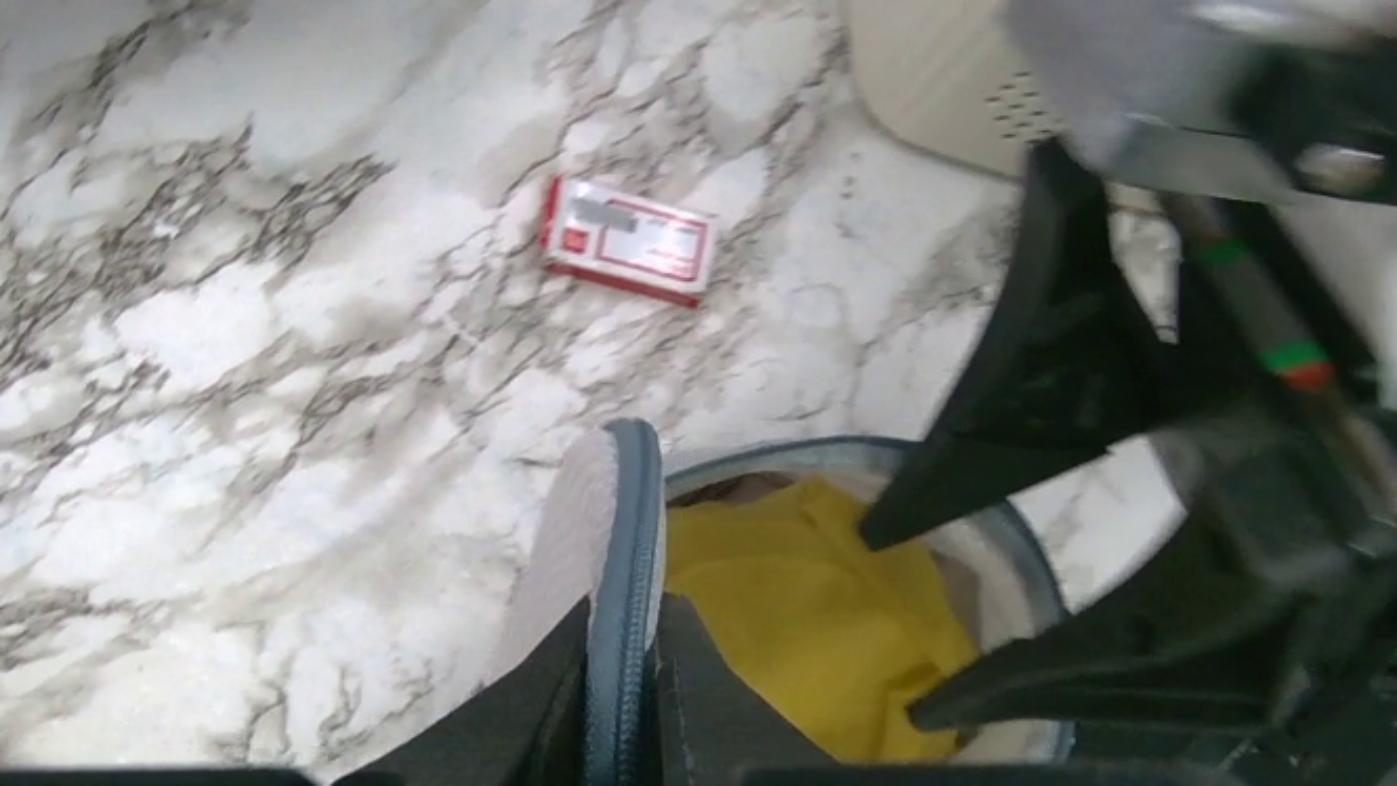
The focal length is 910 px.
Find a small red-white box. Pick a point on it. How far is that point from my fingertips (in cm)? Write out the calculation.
Where the fingertips would meet: at (627, 610), depth ≈ 14.9 cm
Small red-white box: at (622, 242), depth ≈ 37.8 cm
Forward = object depth - fingertip depth = 37.8 - 14.9 = 22.9 cm
Right of the fingertips ≈ -1.3 cm
Down from the fingertips ≈ -12.4 cm
Total distance = √(forward² + right² + down²) = √(22.9² + (-1.3)² + (-12.4)²) = 26.1 cm
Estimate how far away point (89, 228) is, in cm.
34.8
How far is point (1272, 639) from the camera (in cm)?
16.4
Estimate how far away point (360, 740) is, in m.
0.354
